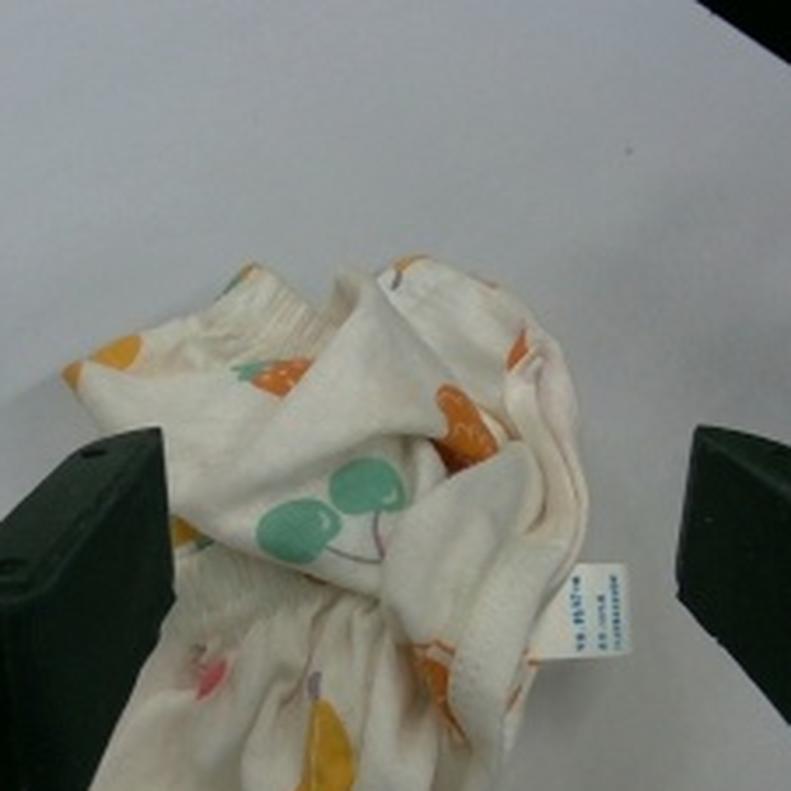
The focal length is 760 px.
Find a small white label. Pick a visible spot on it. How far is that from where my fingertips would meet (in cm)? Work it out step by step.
Where the fingertips would meet: at (432, 470), depth ≈ 11.4 cm
Small white label: at (589, 614), depth ≈ 17.3 cm
Forward = object depth - fingertip depth = 17.3 - 11.4 = 5.9 cm
Right of the fingertips ≈ 4.1 cm
Down from the fingertips ≈ 3.7 cm
Distance = sqrt(forward^2 + right^2 + down^2) = sqrt(5.9^2 + 4.1^2 + 3.7^2) = 8.1 cm
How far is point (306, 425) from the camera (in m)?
0.156
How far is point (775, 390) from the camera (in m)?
0.275
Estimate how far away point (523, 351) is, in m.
0.205
